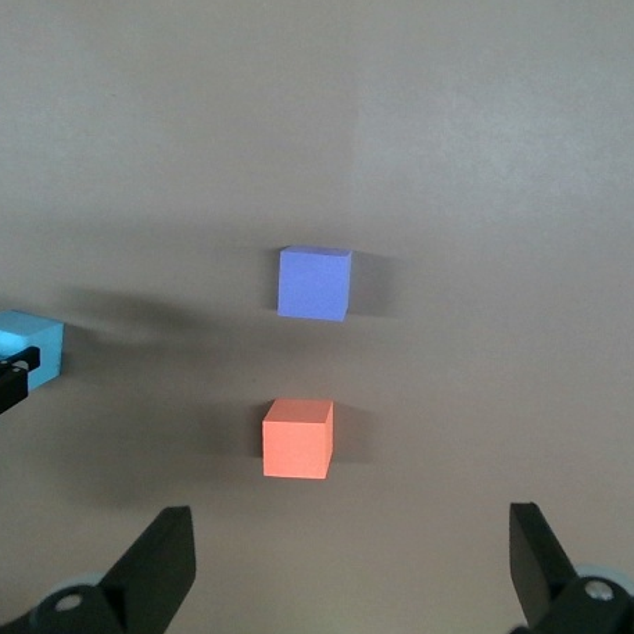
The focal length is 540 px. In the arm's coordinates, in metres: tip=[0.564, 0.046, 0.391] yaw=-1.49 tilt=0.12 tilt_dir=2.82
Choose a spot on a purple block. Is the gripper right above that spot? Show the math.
Purple block: pixel (315, 283)
Going straight down, the gripper lands at: (391, 290)
Error right in the picture ≈ -0.067 m
Error up in the picture ≈ 0.017 m
Picture right, in the arm's axes = (cos(yaw), sin(yaw)) = (cos(-1.49), sin(-1.49)) = (0.081, -0.997)
Picture up, in the arm's axes = (-sin(yaw), cos(yaw)) = (0.997, 0.081)
Move = error right · picture right + error up · picture up = -0.067 · (0.081, -0.997) + 0.017 · (0.997, 0.081) = (0.012, 0.068) m
New position = tip + move = (0.564, 0.046) + (0.012, 0.068) = (0.576, 0.114) m
Length of the move = √(0.012² + 0.068²) = 0.069 m
Lined up (within 0.02 m)? 0.069 ≥ 0.02, so no
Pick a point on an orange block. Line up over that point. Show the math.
Orange block: pixel (298, 437)
Going straight down, the gripper lands at: (391, 290)
Error right in the picture ≈ -0.090 m
Error up in the picture ≈ -0.135 m
Picture right, in the arm's axes = (cos(yaw), sin(yaw)) = (cos(-1.49), sin(-1.49)) = (0.081, -0.997)
Picture up, in the arm's axes = (-sin(yaw), cos(yaw)) = (0.997, 0.081)
Move = error right · picture right + error up · picture up = -0.090 · (0.081, -0.997) + (-0.135) · (0.997, 0.081) = (-0.142, 0.079) m
New position = tip + move = (0.564, 0.046) + (-0.142, 0.079) = (0.422, 0.125) m
Length of the move = √((-0.142)² + 0.079²) = 0.162 m
Lined up already (within 0.02 m)? 0.162 ≥ 0.02, so no
